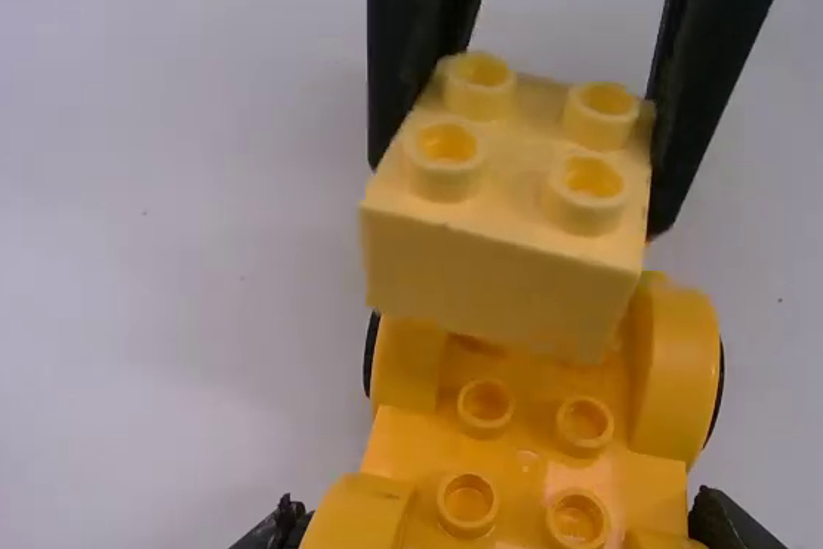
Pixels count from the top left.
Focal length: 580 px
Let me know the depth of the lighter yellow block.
2.7 inches.
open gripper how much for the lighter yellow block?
1.3 inches.
